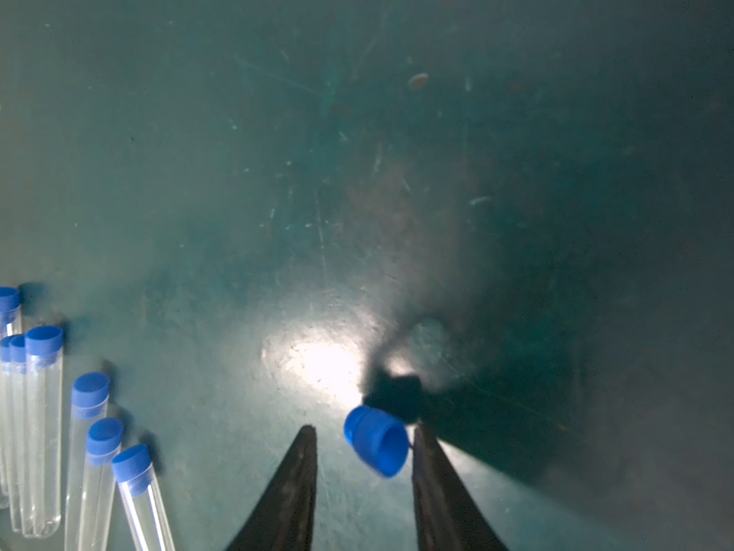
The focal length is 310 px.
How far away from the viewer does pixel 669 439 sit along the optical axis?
81 mm

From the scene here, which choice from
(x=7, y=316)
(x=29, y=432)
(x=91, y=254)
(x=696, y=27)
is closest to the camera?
(x=696, y=27)

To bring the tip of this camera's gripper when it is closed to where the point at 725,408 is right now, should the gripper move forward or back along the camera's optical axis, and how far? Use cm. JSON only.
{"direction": "back", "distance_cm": 2.1}

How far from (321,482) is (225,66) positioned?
15.6cm

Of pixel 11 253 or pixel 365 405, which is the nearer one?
pixel 365 405

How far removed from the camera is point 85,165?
0.15 meters

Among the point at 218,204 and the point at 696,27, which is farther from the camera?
the point at 218,204

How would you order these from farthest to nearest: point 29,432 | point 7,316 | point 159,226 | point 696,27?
point 29,432 → point 7,316 → point 159,226 → point 696,27

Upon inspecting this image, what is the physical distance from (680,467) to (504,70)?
0.10m

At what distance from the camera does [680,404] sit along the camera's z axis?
7.9cm

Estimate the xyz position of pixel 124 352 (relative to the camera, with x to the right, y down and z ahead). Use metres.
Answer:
(-0.134, 0.039, 0.167)

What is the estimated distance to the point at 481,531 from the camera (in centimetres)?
6.2

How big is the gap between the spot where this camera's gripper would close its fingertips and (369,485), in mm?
33

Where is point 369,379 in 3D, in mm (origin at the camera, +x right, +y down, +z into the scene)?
(1, 34, 111)

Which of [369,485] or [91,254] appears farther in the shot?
[91,254]

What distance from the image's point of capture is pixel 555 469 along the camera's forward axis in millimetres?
92

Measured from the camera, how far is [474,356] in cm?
9.6

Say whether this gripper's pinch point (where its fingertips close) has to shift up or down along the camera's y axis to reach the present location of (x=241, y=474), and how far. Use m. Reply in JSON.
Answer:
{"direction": "down", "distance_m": 0.038}

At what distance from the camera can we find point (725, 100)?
0.07 metres

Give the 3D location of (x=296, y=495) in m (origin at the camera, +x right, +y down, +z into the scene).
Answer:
(-0.017, 0.049, 0.074)

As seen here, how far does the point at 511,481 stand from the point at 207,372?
129 millimetres

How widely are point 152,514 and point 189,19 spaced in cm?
23.1

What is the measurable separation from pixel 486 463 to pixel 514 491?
1.0 cm

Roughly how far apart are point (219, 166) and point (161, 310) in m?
0.08

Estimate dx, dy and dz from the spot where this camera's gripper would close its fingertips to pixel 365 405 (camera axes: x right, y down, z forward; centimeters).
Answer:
(0.2, -0.5, 1.7)

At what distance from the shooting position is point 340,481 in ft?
0.40

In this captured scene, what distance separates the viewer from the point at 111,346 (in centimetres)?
17.1
